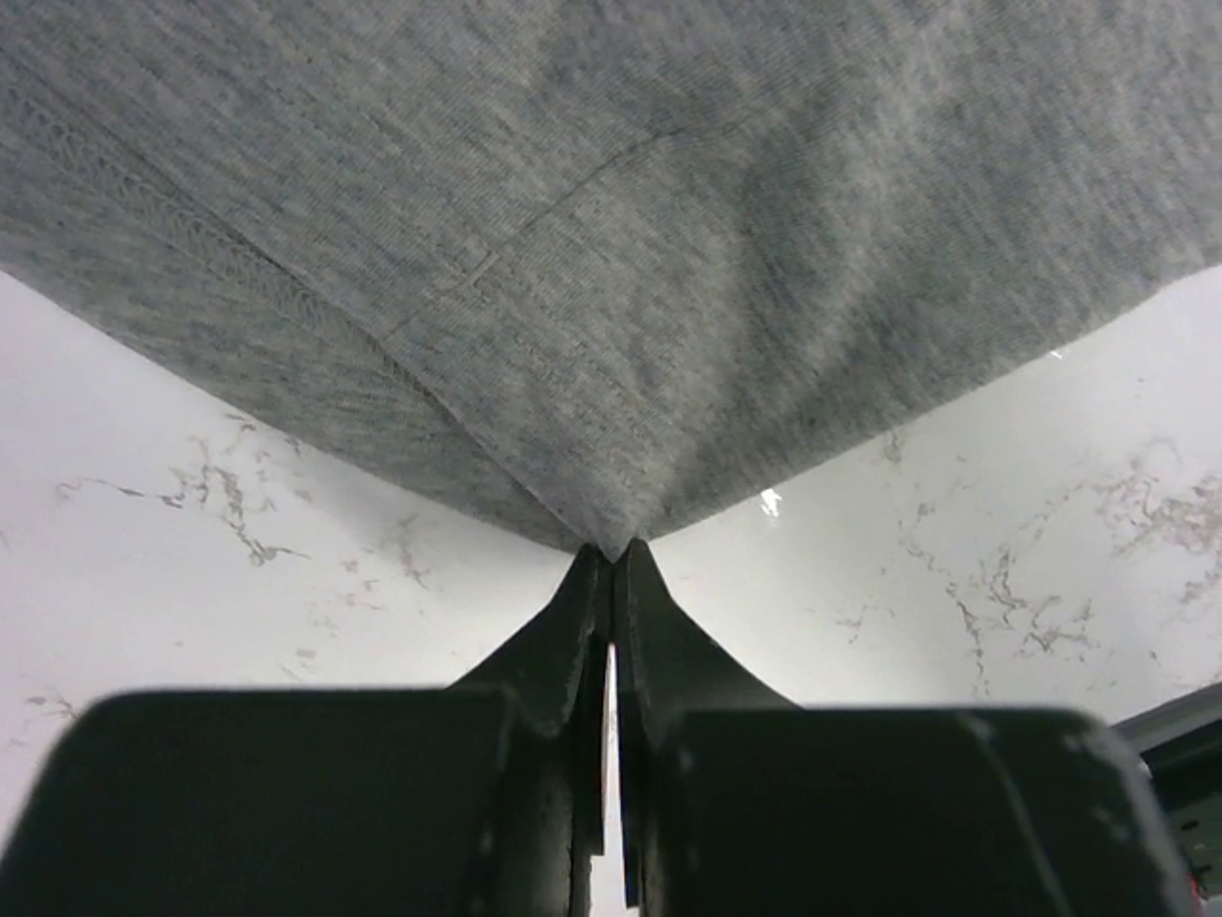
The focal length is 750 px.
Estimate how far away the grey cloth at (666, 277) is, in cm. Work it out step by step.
Actual size: about 17.8 cm
Opposite edges: (20, 277), (1175, 277)
Size in pixels = 1175 - 20 = 1155 px
Distance = focal length * actual size / size in pixels = 750 * 17.8 / 1155 = 11.6 cm
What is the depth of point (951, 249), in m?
0.117
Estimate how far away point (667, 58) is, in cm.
10.2
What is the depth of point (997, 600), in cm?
18.6
